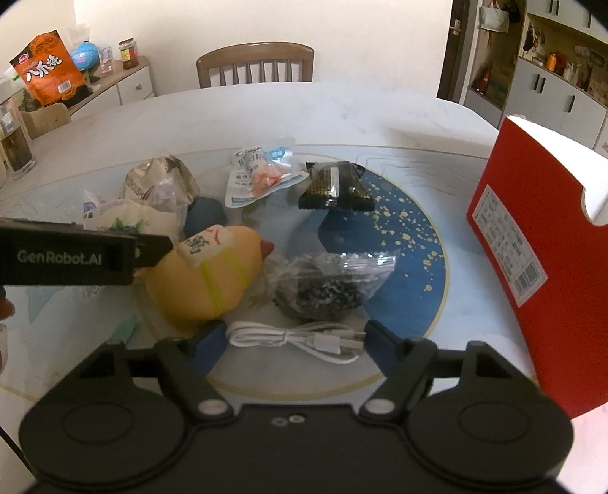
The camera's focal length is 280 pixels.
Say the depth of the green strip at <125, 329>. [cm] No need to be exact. Close to 16 cm.
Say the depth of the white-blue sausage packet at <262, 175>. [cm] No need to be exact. Close to 24 cm.
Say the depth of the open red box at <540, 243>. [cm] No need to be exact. Close to 14 cm.
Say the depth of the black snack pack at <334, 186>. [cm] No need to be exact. Close to 21 cm.
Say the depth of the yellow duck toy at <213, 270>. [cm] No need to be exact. Close to 14 cm.
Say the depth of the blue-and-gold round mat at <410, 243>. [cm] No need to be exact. Close to 21 cm.
